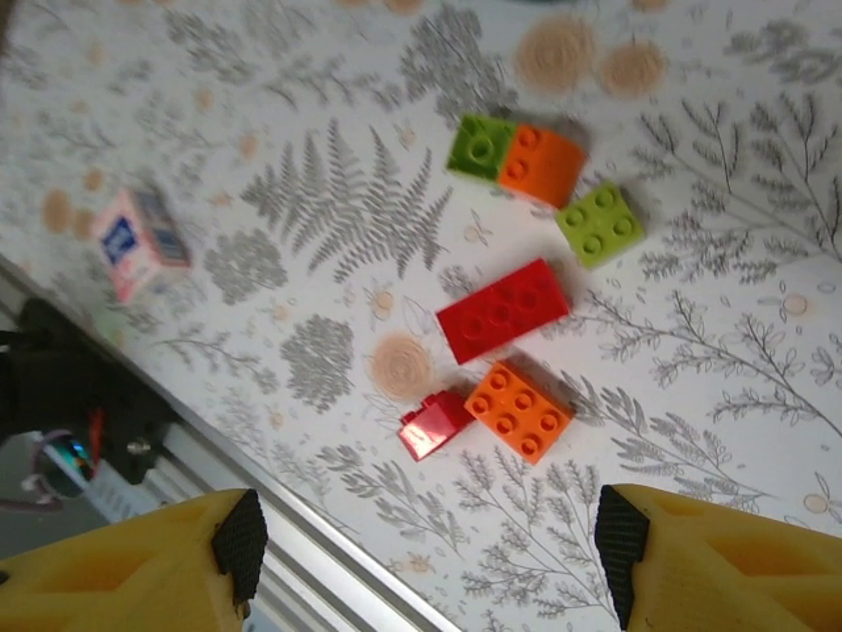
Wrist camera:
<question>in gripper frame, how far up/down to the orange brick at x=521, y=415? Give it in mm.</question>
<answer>Down 85 mm.</answer>
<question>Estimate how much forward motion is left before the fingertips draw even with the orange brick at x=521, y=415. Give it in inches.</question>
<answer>5.7 in.</answer>
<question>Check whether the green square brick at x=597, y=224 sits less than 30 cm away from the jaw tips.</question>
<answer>Yes.</answer>
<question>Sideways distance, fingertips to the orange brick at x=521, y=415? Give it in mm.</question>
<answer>Right 49 mm.</answer>
